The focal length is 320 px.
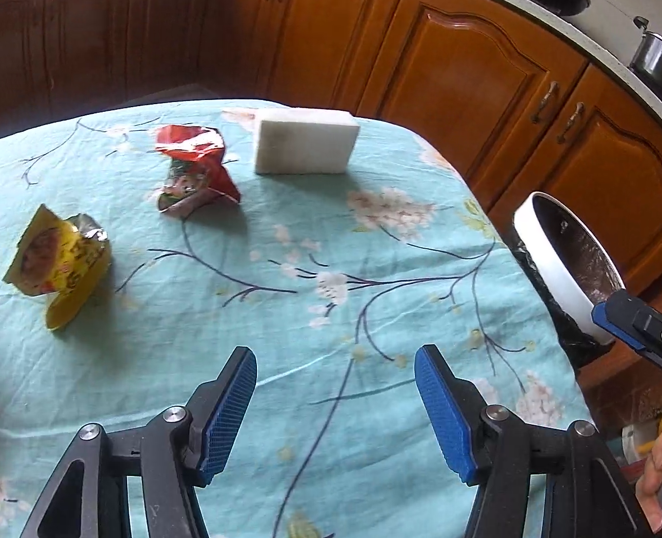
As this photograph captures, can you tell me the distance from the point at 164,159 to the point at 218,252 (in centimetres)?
11.1

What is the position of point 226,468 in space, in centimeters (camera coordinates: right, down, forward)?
(-4.7, 8.8, 11.6)

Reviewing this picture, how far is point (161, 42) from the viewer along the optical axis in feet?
2.837

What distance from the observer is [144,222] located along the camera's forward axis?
0.184 meters

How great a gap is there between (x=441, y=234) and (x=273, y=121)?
0.160m

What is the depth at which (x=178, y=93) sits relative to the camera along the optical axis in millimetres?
1091

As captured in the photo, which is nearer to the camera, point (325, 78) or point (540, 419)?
point (540, 419)

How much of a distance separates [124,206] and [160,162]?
0.055 m

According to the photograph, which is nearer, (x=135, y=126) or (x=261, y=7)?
(x=135, y=126)

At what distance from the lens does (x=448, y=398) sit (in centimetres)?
8.3

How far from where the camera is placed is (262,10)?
2.456 ft

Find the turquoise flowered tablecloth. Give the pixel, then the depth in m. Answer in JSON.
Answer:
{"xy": [279, 309], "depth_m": 0.175}

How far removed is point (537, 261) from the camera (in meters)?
0.244

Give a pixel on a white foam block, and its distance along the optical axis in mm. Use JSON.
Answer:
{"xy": [305, 145], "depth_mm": 239}

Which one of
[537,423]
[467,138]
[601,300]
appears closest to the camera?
[537,423]

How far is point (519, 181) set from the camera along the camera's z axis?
0.588 m

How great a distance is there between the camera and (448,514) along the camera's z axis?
12.1cm

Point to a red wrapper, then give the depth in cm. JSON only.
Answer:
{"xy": [194, 171], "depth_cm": 19.2}

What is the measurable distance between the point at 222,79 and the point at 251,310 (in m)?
1.210

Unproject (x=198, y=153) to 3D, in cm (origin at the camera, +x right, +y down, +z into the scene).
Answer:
(-8.8, -7.7, 18.9)

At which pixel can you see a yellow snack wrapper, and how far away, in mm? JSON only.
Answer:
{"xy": [59, 264], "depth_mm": 125}

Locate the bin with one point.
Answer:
(567, 264)
